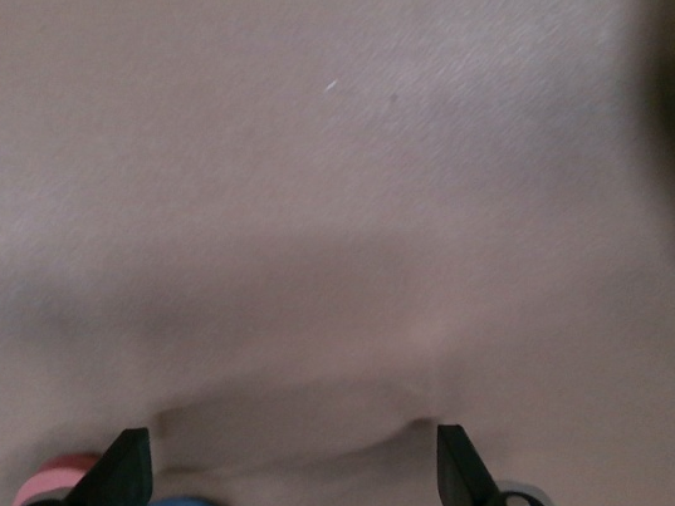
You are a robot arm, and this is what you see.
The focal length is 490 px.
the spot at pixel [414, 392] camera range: 152 mm
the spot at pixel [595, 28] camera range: 140 mm
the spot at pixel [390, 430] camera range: 154 mm
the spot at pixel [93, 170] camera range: 139 mm
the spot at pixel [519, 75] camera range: 141 mm
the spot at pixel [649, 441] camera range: 158 mm
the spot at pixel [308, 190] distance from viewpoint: 143 mm
